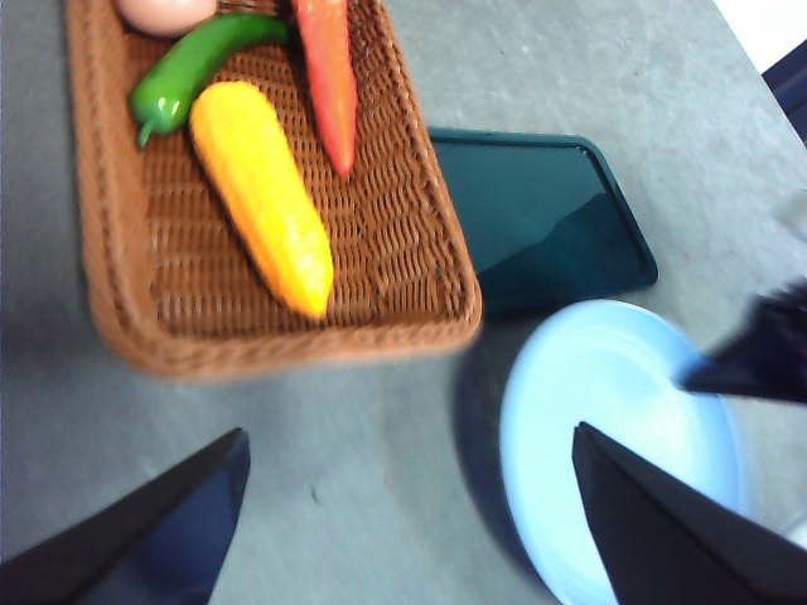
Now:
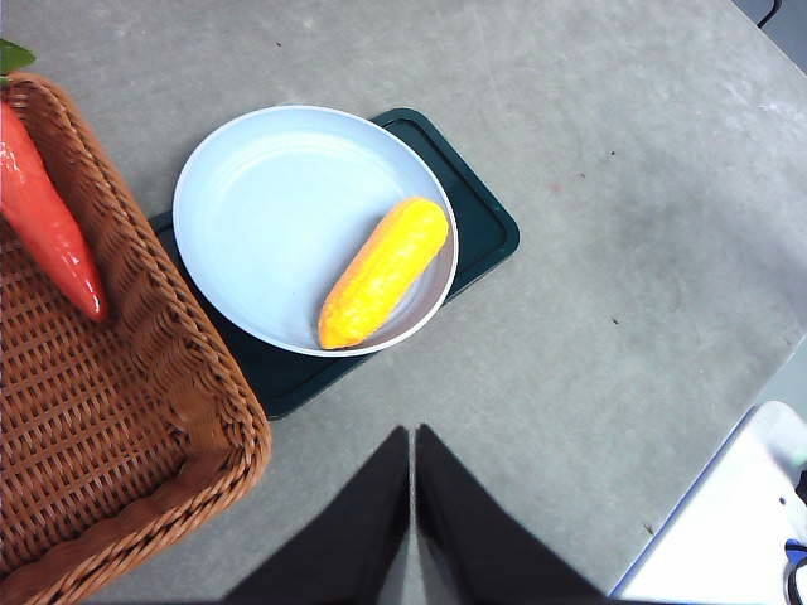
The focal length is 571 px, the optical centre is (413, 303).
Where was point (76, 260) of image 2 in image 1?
[346, 116]
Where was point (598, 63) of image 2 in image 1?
[729, 181]
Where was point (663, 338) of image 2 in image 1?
[752, 414]
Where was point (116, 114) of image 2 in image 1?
hidden
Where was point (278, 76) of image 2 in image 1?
[496, 73]
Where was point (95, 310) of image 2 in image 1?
[344, 164]
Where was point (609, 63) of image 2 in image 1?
[737, 185]
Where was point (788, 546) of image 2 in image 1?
out of view
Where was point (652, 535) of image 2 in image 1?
hidden
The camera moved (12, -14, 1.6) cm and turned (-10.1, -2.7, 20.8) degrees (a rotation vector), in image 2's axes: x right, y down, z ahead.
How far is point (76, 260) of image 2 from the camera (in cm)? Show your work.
In image 1: (346, 116)
Lens distortion: small
Without the rotation = (346, 116) rotated by (10.1, 2.7, -20.8) degrees = (284, 35)
Shift in y = 35 - 260 = -225 px
Pixels from centre = 35 - 303 = -268 px
Depth = (focal length · move down - pixels from centre · move ahead) / shift = (571 · (-14) - (-268) · 1.6) / (-225) = (-7994 - (-428.8)) / (-225) = -7565.2 / (-225) = 33.6 cm
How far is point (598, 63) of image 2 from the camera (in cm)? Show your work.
In image 1: (729, 181)
Lens distortion: small
Without the rotation = (729, 181) rotated by (10.1, 2.7, -20.8) degrees = (700, -56)
Shift in y = -56 - 63 = -119 px
Pixels from centre = -56 - 303 = -359 px
Depth = (focal length · move down - pixels from centre · move ahead) / shift = (571 · (-14) - (-359) · 1.6) / (-119) = (-7994 - (-574.4)) / (-119) = -7419.6 / (-119) = 62.3 cm
